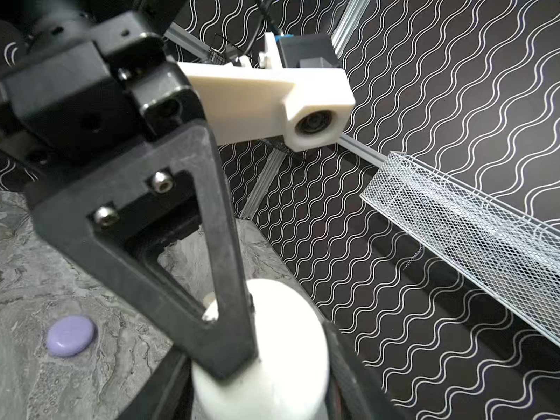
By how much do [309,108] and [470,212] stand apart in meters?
0.503

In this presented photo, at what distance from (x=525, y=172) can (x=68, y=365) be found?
30.87 inches

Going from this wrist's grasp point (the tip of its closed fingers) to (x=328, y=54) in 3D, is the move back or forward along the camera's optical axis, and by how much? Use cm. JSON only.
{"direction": "forward", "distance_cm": 1.9}

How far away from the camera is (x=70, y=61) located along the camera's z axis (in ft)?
0.201

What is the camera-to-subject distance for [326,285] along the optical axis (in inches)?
27.66

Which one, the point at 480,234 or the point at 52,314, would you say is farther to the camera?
the point at 480,234

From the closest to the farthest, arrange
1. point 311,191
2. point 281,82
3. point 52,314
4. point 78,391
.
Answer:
1. point 281,82
2. point 78,391
3. point 52,314
4. point 311,191

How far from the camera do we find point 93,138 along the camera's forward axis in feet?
0.236

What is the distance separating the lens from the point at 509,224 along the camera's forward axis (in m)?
0.441

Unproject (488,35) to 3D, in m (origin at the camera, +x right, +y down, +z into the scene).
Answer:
(0.438, -0.347, 0.532)

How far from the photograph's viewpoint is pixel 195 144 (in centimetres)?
7.9

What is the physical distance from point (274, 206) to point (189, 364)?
79.5 centimetres

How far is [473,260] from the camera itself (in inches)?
15.48

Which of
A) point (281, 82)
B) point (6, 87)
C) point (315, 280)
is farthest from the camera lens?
point (315, 280)

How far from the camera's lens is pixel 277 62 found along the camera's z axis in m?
0.110

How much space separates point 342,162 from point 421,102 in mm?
228

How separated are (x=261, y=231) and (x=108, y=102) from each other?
0.836m

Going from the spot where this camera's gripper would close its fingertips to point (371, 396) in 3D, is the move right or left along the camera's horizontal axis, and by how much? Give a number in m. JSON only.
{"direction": "right", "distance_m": 0.033}

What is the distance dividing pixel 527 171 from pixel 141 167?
64.4cm

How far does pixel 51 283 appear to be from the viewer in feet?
1.077

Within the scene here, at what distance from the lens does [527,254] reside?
403mm

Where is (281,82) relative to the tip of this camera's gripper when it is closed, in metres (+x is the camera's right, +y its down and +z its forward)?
(0.010, -0.102, 0.010)

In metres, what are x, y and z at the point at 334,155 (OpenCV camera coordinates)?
(0.162, -0.157, 0.735)

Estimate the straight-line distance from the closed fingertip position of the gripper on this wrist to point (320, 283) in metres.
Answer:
0.649

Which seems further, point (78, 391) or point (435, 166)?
point (435, 166)

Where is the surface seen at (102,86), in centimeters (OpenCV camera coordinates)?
(-5.2, -3.4, 6.3)
